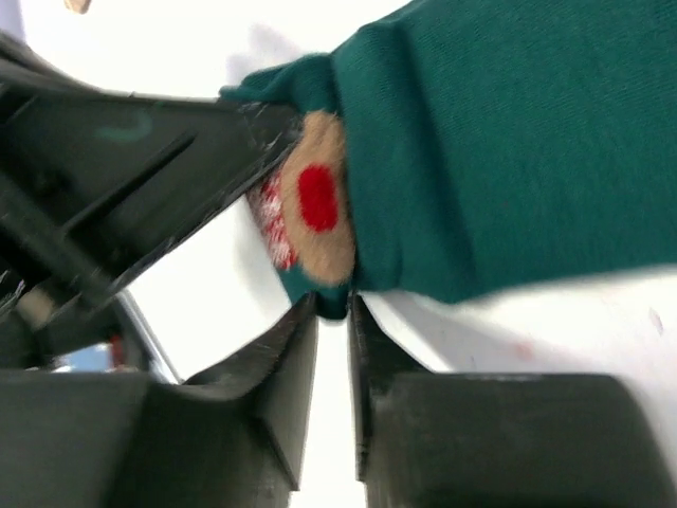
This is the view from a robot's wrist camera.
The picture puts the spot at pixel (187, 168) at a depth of 13.4 centimetres.
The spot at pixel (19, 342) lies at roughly 38.3 centimetres from the camera.
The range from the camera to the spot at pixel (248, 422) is 7.0 centimetres.
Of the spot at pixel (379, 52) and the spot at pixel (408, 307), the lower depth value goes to the spot at pixel (379, 52).
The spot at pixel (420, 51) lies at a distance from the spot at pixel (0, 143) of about 12.5 centimetres.
